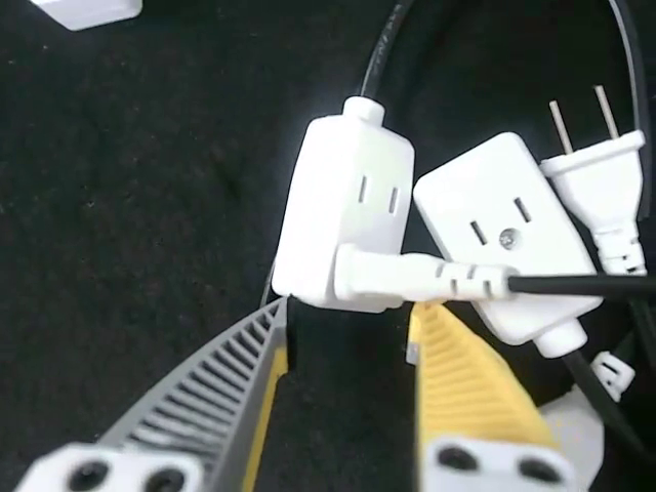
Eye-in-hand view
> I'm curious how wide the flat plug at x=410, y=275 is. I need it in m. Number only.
0.011
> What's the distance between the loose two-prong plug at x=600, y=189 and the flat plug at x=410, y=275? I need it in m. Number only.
0.061
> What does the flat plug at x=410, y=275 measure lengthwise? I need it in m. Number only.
0.041
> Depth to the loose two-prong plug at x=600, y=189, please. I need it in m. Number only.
0.126
